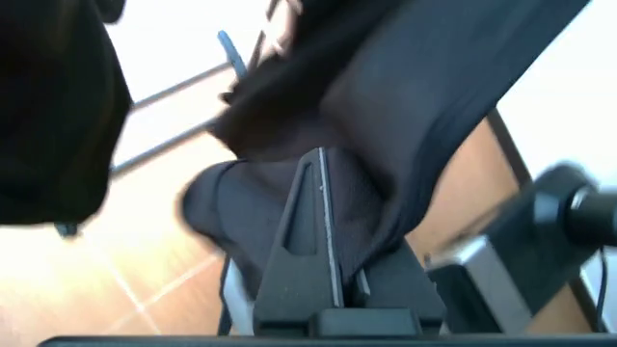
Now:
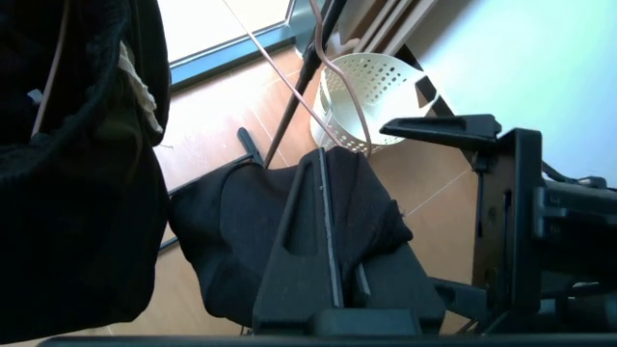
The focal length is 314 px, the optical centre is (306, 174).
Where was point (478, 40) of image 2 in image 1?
out of view
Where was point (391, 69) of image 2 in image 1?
out of view
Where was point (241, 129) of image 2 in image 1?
[223, 35]
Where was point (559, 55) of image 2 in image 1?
out of view
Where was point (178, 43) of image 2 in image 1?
out of view
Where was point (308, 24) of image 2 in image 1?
out of view
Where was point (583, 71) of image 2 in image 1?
out of view
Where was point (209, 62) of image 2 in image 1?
out of view
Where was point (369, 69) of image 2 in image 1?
out of view
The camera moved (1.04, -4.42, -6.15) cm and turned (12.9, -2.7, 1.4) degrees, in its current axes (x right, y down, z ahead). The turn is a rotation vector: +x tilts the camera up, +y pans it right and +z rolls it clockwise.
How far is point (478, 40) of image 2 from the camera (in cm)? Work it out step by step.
Match in image 1: out of view, so can't triangulate
Depth ≈ 119.9 cm
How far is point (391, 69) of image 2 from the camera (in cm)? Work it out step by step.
Match in image 1: out of view, so can't triangulate
Depth ≈ 118.3 cm
